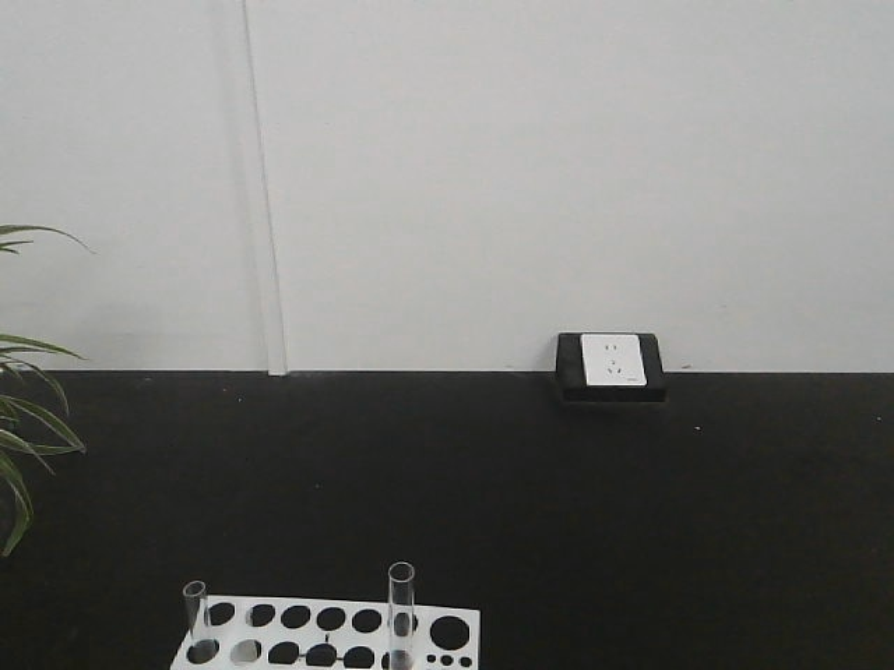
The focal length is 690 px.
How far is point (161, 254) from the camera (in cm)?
101.7
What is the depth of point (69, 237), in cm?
99.7
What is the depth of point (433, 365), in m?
1.08
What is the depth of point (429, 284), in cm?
102.1
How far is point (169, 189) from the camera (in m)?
0.97
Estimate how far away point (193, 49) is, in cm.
89.2
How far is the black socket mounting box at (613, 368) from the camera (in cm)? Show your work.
Opposite edges: (613, 331), (613, 404)
Actual size ≈ 11.2 cm
Size in pixels = 404 - 331 = 73 px
Depth = focal length × actual size / size in pixels = 690 × 11.2 / 73 = 105.9 cm
